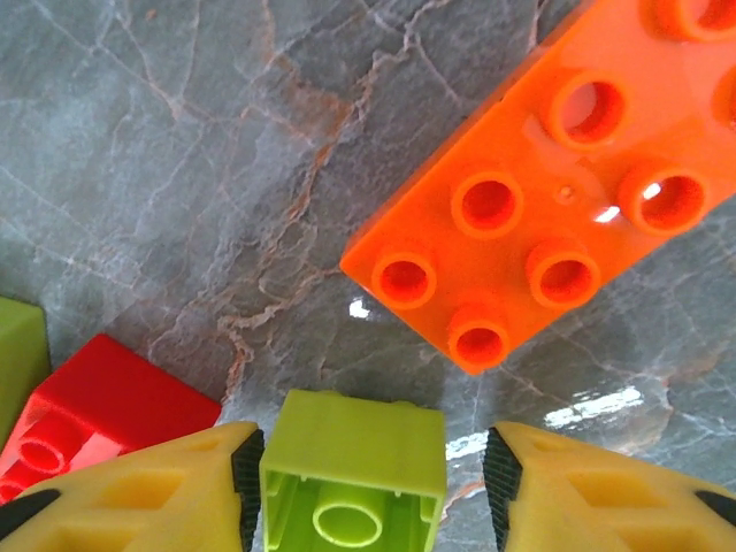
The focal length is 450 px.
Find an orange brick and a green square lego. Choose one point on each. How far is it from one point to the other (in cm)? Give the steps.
Orange brick: at (599, 154), depth ≈ 5.8 cm
Green square lego: at (353, 474), depth ≈ 7.4 cm
Gap across the image ≈ 5.8 cm
Depth gap = 7.4 - 5.8 = 1.6 cm
Total distance = √(gap across the image² + depth gap²) = √(5.8² + 1.6²) = 6.0 cm
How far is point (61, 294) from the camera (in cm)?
9.3
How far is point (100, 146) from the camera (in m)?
0.077
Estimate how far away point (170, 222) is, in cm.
8.2
